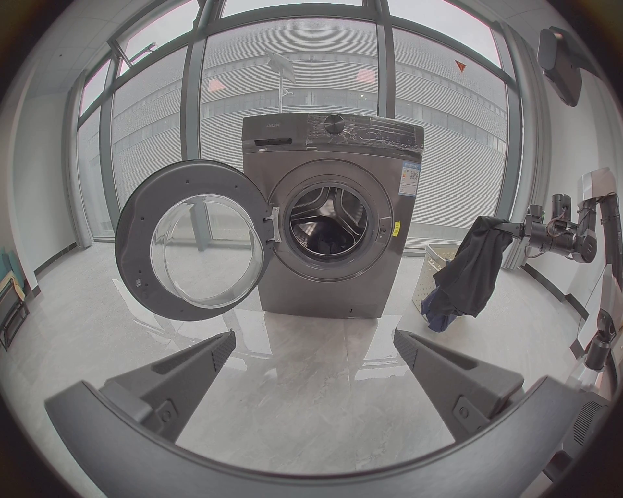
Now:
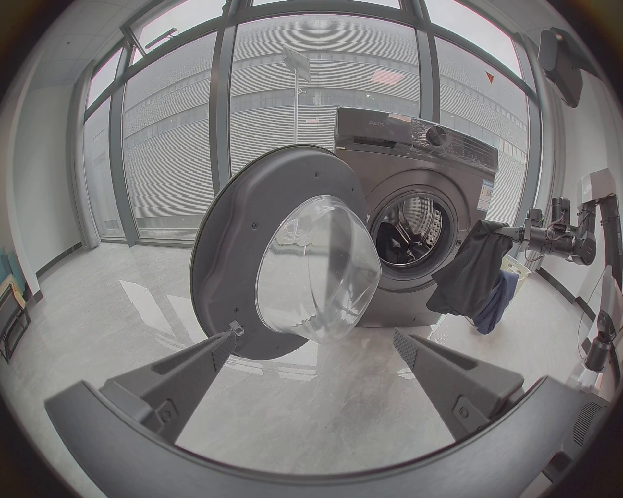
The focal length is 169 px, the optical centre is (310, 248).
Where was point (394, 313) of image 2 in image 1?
[327, 303]
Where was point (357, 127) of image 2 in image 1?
[256, 131]
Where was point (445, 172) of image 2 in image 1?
[351, 159]
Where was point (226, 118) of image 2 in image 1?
[196, 127]
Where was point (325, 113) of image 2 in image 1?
hidden
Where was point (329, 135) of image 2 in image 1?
hidden
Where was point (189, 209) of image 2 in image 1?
hidden
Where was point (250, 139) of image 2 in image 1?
[217, 144]
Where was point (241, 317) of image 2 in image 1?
[144, 277]
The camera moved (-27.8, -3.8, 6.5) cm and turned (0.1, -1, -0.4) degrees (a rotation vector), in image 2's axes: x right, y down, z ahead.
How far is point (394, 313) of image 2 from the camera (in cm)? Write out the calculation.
In image 1: (327, 303)
Lens distortion: too large to triangulate
Depth ~ 66.0 cm
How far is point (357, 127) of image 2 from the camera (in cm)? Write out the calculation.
In image 1: (256, 131)
Lens distortion: too large to triangulate
Depth ~ 38.1 cm
